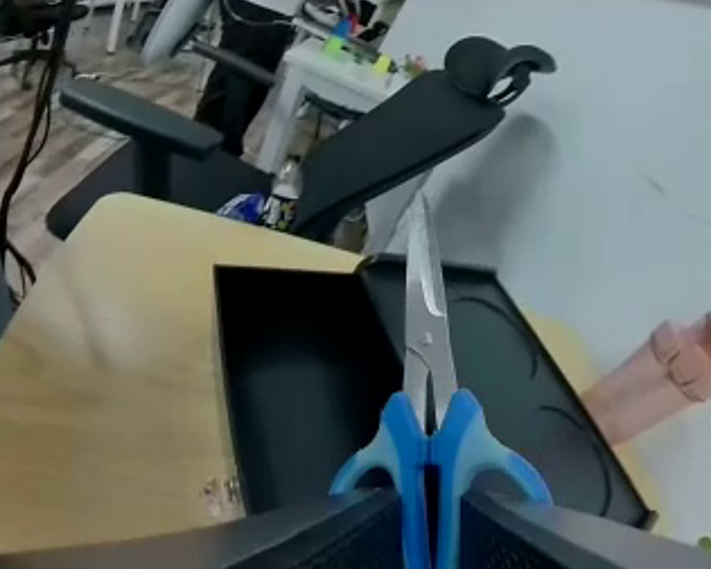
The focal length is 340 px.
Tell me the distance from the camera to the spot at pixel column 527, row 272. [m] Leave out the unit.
0.641
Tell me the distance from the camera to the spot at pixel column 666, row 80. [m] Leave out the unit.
0.402
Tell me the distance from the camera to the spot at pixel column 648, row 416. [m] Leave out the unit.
0.239
